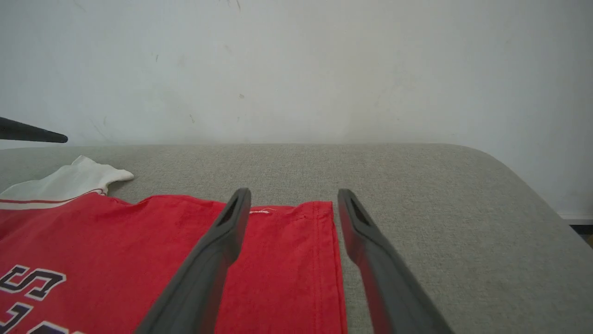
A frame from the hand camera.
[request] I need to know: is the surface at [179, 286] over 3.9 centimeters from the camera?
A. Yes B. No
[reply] A
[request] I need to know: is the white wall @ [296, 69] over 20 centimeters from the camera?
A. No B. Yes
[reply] B
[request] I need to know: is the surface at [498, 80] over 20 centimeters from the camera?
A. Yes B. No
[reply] A
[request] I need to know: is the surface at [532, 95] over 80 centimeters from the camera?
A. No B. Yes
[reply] A
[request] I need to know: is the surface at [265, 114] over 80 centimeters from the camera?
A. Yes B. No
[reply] B
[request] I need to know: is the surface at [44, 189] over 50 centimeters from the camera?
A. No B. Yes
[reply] A
